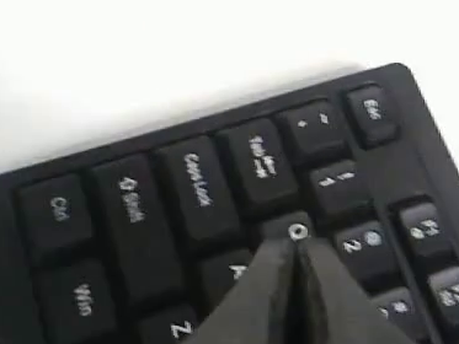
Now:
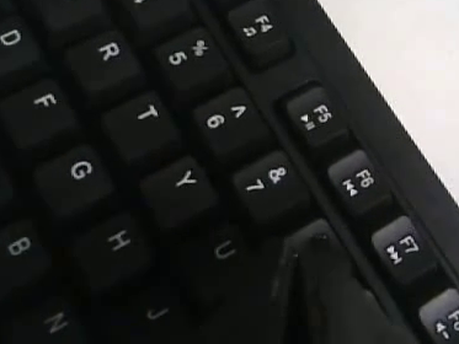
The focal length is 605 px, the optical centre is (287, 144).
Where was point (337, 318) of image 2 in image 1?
on the gripper
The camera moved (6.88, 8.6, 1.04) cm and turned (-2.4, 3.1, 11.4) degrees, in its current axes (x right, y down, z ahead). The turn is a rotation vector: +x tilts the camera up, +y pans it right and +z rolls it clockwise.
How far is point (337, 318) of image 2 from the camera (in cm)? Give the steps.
Same point in image 1: it moves with the camera, so can't triangulate
Depth by eye ≈ 8.3 cm
